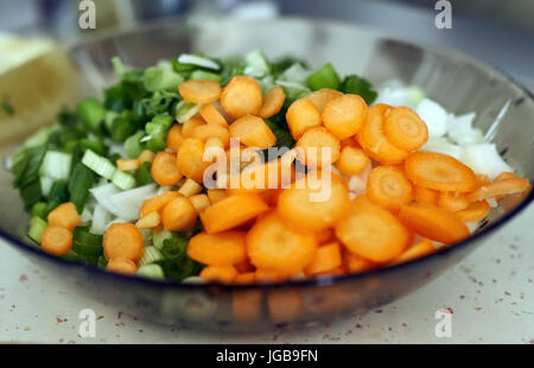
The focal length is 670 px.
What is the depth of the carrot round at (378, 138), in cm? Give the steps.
Edge pixels: (371, 106), (392, 164)
Real size ~ 2.7 cm
Size in the image = sqrt((392 - 371)**2 + (164 - 106)**2) = 62 px
Distance = focal length * real size / size in the image = 670 * 2.7 / 62 = 29.2 cm
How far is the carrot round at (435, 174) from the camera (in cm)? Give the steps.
Edge pixels: (403, 164), (476, 181)
Real size ~ 3.3 cm
Size in the image = sqrt((476 - 403)**2 + (181 - 164)**2) = 75 px
Distance = focal length * real size / size in the image = 670 * 3.3 / 75 = 29.5 cm
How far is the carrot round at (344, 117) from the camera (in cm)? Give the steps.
Edge pixels: (321, 116), (366, 116)
Real size ~ 2.0 cm
Size in the image = 366 - 321 = 45 px
Distance = focal length * real size / size in the image = 670 * 2.0 / 45 = 29.8 cm
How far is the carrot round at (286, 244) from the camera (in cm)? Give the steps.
Edge pixels: (246, 244), (317, 244)
Real size ~ 2.7 cm
Size in the image = 317 - 246 = 71 px
Distance = focal length * real size / size in the image = 670 * 2.7 / 71 = 25.5 cm
